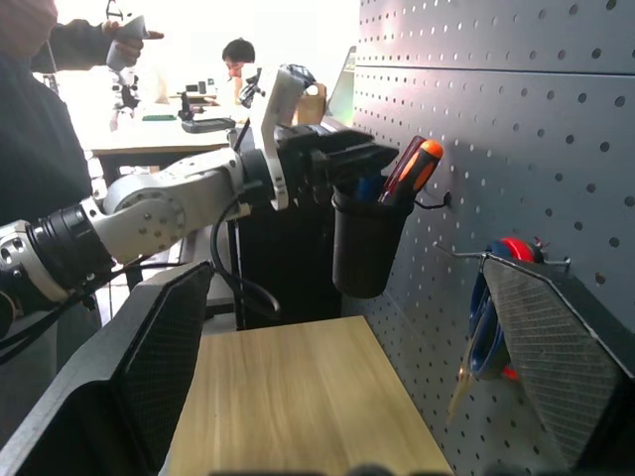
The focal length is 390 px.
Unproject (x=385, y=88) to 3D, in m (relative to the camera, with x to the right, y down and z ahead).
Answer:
(0.096, -0.194, 0.513)

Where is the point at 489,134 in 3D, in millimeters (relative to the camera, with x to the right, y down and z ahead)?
(141, -81, 310)

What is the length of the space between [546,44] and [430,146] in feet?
0.426

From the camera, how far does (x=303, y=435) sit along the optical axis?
431 millimetres

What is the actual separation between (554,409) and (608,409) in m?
0.015

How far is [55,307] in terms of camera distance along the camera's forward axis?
0.302m

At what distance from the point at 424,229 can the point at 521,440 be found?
0.702ft

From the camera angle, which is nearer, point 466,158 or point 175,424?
point 175,424

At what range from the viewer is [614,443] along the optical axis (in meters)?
0.064

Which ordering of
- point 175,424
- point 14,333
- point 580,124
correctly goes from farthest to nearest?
point 14,333
point 580,124
point 175,424

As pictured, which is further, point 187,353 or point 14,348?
point 14,348

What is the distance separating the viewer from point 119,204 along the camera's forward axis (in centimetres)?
29.4

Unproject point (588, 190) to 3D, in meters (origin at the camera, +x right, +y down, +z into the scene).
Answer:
(0.163, -0.027, 0.229)

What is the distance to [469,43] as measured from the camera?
1.057 feet

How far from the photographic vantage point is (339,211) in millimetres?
393

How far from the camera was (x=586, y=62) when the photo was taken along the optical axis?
0.220 m

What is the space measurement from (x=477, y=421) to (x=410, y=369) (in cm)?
13.9

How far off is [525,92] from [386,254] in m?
0.194

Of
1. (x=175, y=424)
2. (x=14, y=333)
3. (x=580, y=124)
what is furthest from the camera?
(x=14, y=333)

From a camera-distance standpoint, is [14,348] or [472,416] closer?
[14,348]

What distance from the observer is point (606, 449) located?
0.065 metres

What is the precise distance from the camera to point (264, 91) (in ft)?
1.041

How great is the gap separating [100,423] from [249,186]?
0.278m
